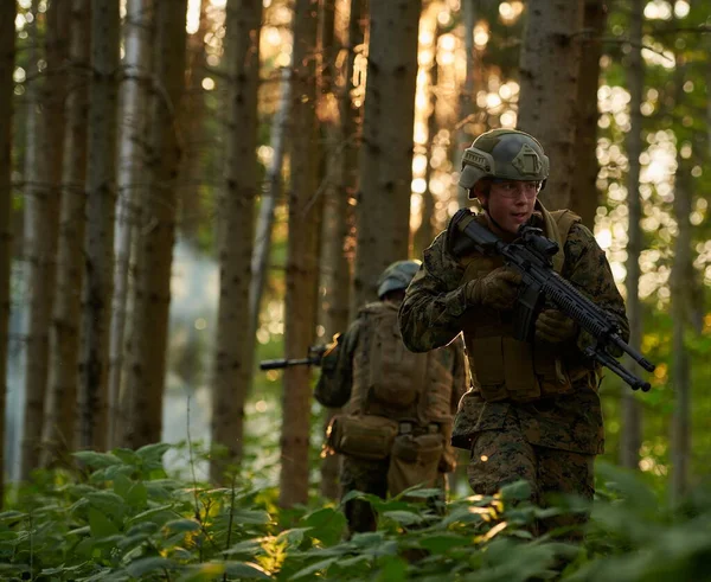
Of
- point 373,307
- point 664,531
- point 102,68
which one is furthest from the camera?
point 102,68

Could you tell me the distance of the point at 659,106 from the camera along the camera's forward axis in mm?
26156

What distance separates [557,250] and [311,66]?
32.1ft

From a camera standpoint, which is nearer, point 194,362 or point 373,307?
point 373,307

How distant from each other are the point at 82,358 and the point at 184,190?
57.9ft

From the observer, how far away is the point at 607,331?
5.04 m

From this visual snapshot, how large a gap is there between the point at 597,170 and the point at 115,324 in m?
12.2

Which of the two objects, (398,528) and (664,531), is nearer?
(664,531)

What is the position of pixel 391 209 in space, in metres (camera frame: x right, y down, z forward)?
(0.25, -0.57, 9.13)

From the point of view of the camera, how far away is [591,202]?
11.4 m

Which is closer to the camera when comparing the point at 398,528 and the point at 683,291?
the point at 398,528

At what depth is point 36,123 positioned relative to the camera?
771 inches

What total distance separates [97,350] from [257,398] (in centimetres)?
2990

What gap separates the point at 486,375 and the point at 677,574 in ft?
8.53

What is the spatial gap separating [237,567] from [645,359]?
66.8 inches

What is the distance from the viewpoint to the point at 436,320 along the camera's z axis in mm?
5594

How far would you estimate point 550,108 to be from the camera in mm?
7898

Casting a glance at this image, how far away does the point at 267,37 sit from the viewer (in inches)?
1010

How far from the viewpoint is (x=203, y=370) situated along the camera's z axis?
125 ft

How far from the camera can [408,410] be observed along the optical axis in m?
8.30

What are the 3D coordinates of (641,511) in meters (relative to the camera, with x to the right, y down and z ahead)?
(0.75, 0.58, 3.45)

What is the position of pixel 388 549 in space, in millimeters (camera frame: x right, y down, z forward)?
(108, 856, 4363)

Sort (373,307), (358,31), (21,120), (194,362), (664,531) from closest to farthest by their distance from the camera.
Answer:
(664,531) → (373,307) → (358,31) → (21,120) → (194,362)
